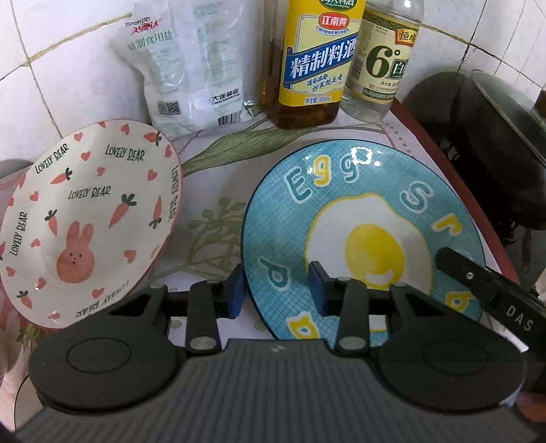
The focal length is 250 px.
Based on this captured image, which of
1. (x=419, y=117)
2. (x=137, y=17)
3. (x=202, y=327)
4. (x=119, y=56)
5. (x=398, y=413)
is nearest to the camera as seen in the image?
(x=398, y=413)

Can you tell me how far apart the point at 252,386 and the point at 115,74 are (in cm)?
27.9

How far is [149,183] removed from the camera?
19.8 centimetres

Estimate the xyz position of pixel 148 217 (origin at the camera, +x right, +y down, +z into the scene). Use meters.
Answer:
(-0.100, 0.005, 0.184)

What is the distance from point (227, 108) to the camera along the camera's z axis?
0.23 meters

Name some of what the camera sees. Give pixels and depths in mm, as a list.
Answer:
- blue egg plate (341,190): 201 mm
- pink rabbit bowl (85,218): 179 mm
- salt bag (184,68): 182 mm
- floral-cloth counter (212,218): 196 mm

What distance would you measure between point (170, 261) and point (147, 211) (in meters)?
0.05

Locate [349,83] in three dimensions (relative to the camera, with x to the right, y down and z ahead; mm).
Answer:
(85, -147, 258)

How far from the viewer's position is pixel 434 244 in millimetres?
181

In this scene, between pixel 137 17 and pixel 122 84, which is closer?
pixel 137 17

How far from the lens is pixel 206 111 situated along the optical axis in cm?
21.6

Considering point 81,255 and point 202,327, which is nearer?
point 202,327

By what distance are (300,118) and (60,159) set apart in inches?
10.25

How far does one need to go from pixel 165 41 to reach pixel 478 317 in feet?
1.05

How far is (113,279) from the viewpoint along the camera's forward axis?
0.15 meters

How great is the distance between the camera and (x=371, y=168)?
207 mm

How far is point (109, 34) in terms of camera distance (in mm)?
155

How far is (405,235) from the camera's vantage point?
0.617 feet
